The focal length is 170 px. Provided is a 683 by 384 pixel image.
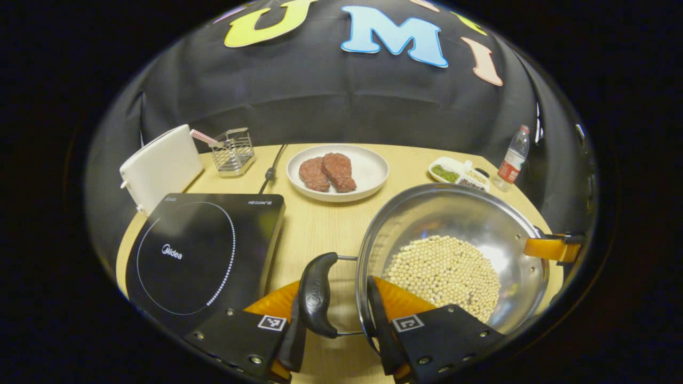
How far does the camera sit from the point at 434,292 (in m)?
0.148

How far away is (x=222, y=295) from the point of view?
109 millimetres

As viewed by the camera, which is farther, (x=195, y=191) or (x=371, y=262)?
(x=195, y=191)

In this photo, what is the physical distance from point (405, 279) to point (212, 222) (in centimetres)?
26.2

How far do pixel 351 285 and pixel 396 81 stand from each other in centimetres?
61.0

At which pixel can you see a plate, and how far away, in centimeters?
(368,171), 38.1 centimeters

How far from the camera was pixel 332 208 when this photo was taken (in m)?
0.295

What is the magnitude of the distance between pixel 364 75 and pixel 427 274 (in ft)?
1.914

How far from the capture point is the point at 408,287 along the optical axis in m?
0.159

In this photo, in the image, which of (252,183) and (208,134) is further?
(208,134)

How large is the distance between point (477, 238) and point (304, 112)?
58.5cm

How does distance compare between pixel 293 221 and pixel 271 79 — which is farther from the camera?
pixel 271 79

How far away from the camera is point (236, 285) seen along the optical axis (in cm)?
12.3

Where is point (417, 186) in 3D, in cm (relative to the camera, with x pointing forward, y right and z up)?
(20.1, 9.5, 1.2)

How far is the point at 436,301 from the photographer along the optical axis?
0.446 ft

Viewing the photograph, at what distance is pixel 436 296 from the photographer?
143 mm

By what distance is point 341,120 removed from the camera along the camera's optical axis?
512 millimetres

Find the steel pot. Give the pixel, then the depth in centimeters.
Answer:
[453,256], 19.0 centimeters

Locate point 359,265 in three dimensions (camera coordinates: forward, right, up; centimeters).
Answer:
(12.3, 1.4, -6.2)

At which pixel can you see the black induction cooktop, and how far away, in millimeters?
(203,250), 146 millimeters
